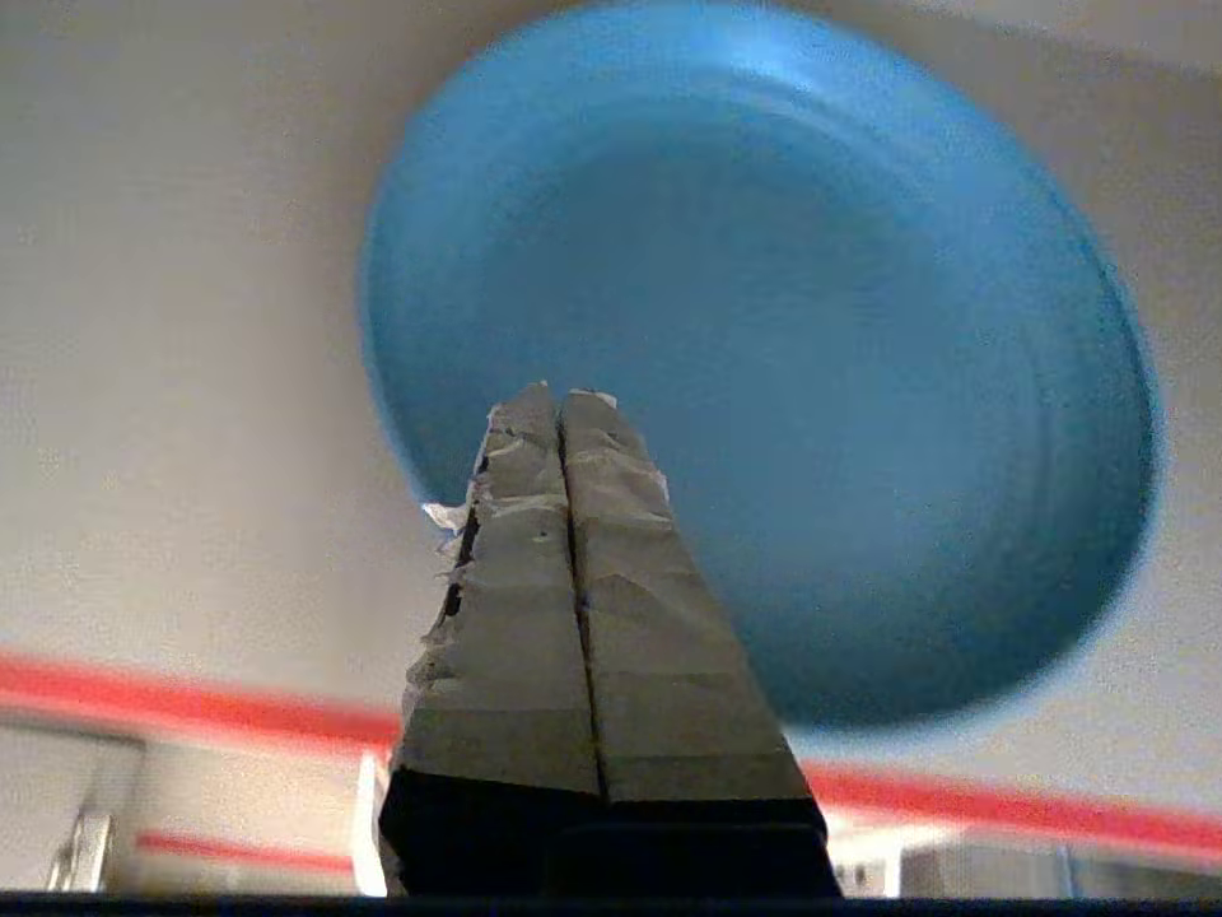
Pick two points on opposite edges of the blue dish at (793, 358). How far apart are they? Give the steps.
Actual size ≈ 19.9 cm
Endpoints: (410, 124), (1130, 564)
Apparent size = √((1130 - 410)² + (564 - 124)²) = 844 px
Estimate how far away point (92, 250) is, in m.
0.198
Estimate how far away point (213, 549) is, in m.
0.180
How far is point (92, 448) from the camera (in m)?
0.182
